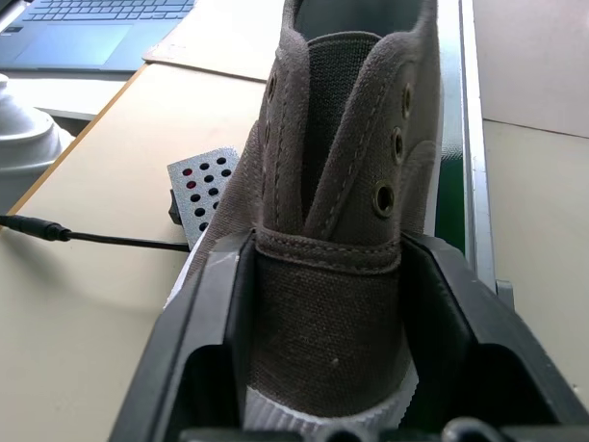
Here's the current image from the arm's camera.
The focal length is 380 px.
Let me know the depth of the spot at pixel x=40, y=436.
=> 6.7 in
Let me know the depth of the spot at pixel x=76, y=215.
=> 9.4 in
Let me know the depth of the spot at pixel x=498, y=141.
=> 9.5 in
Let me know the depth of the spot at pixel x=222, y=138.
=> 10.6 in
